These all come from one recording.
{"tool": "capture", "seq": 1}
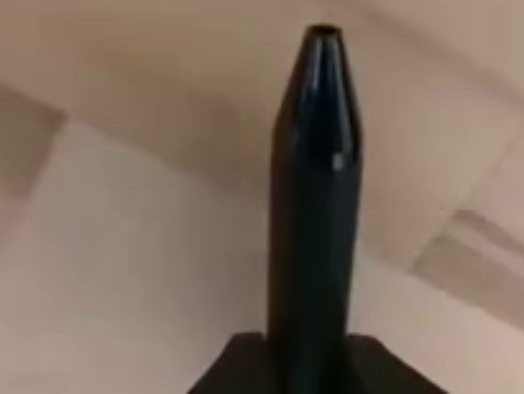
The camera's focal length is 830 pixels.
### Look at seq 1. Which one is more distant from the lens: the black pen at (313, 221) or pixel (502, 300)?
Farther: pixel (502, 300)

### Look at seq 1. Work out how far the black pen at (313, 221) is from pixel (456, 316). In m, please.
It's about 0.040m.

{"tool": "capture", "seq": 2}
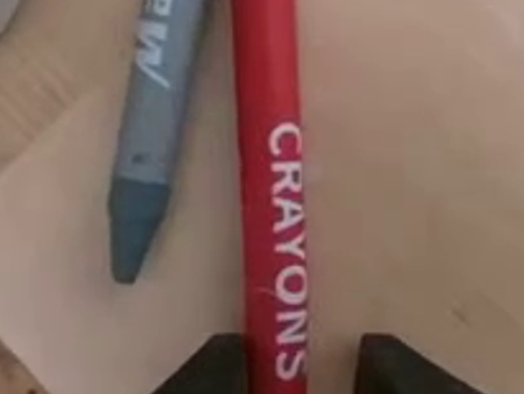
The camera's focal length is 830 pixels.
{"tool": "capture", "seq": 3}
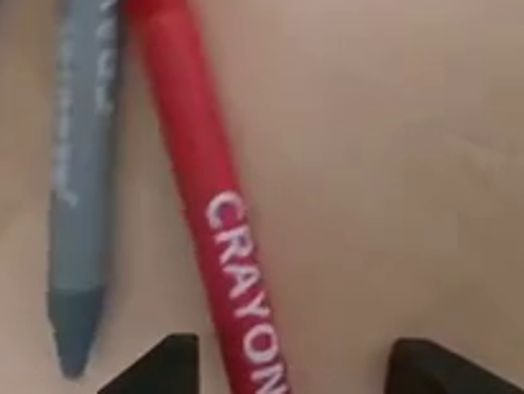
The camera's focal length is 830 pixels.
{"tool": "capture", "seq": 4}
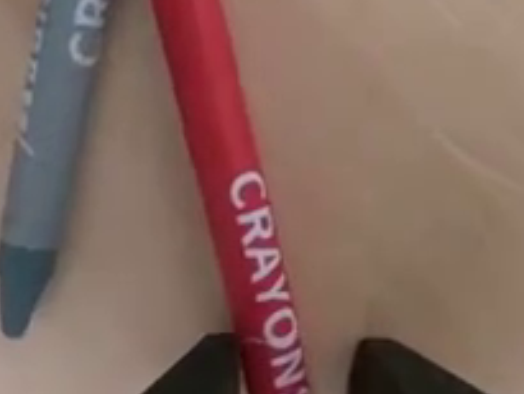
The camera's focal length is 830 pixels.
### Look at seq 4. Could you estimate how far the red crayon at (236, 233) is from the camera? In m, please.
Roughly 0.089m.

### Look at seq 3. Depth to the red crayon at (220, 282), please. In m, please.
The depth is 0.098m.

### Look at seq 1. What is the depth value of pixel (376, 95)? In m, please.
About 0.101m from the camera.

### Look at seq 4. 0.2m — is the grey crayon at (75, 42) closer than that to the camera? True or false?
true

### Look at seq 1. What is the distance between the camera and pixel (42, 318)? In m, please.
Somewhere near 0.112m.

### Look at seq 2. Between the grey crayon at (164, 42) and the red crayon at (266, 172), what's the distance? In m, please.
My estimate is 0.018m.

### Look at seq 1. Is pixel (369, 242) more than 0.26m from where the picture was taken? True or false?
false

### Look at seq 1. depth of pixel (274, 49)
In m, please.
Close to 0.097m.

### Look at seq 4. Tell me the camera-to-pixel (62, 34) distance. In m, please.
0.088m, roughly.

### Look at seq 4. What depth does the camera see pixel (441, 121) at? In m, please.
It's roughly 0.085m from the lens.

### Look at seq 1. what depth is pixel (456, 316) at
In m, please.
It's 0.119m away.

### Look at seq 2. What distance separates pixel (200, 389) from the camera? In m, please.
It's roughly 0.085m from the lens.

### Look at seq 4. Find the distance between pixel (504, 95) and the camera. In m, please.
Close to 0.084m.

